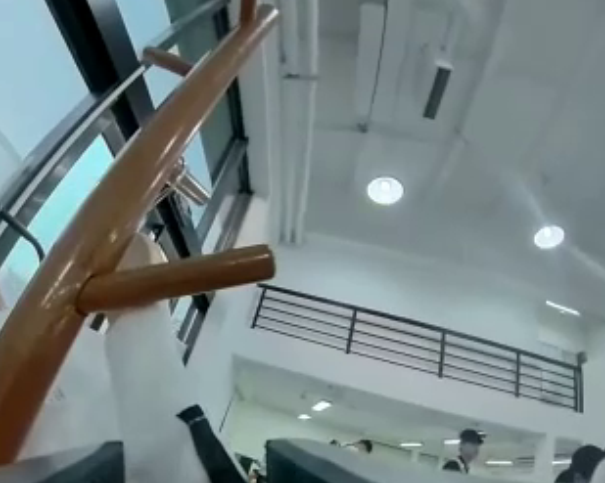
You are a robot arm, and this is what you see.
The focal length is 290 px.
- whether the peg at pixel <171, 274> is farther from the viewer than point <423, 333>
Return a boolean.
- false
